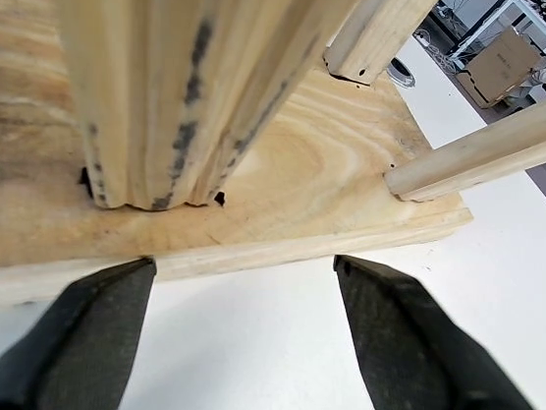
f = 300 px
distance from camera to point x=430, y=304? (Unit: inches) 2.6 in
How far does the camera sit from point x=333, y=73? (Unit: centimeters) 23.9 cm
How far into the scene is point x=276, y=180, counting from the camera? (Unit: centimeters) 15.4 cm
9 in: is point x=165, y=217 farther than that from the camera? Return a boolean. false
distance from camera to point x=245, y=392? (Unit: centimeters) 11.2 cm
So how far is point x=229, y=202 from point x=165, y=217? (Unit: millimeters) 30 mm
